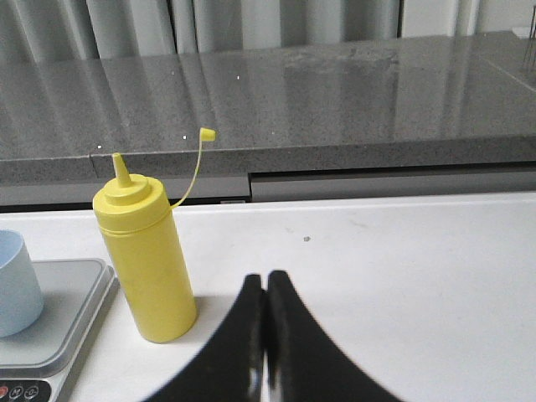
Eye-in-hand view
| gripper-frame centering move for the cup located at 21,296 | 23.0 centimetres left / 15.5 centimetres down |
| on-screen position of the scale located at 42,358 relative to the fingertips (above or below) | below |
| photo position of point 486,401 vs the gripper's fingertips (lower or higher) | lower |
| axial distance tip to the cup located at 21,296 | 22.6 centimetres |
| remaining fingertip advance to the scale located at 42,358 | 19.9 centimetres |
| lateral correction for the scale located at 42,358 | left |
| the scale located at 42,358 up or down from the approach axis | down |
